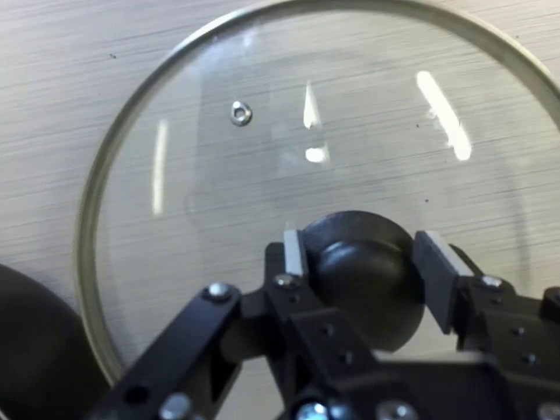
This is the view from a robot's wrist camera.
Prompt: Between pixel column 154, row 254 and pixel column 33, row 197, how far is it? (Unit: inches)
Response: That's roughly 3.5 in.

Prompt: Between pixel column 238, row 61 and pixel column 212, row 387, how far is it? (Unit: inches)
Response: That's roughly 8.2 in.

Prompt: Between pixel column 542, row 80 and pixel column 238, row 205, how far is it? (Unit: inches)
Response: That's roughly 7.1 in.

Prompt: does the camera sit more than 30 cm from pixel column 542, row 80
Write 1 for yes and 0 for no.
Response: 0

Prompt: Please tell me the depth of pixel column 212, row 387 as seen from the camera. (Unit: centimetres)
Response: About 11.0 cm.

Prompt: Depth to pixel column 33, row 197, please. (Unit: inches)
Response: Somewhere near 11.3 in.

